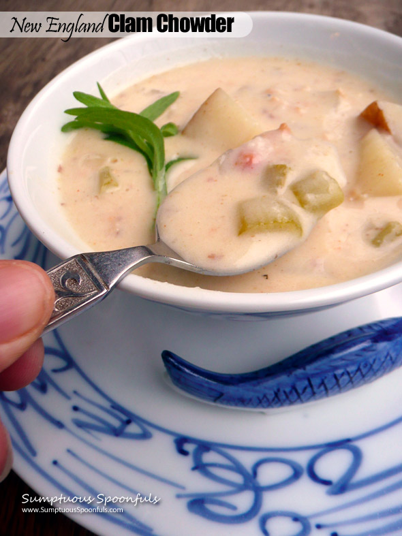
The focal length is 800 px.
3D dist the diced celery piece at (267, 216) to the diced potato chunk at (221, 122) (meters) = 0.056
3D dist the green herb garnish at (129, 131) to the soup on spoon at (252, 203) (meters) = 0.059
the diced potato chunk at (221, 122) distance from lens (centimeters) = 25.9
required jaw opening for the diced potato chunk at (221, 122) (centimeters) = 2.3
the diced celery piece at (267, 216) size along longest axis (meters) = 0.017
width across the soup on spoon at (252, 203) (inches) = 1.3
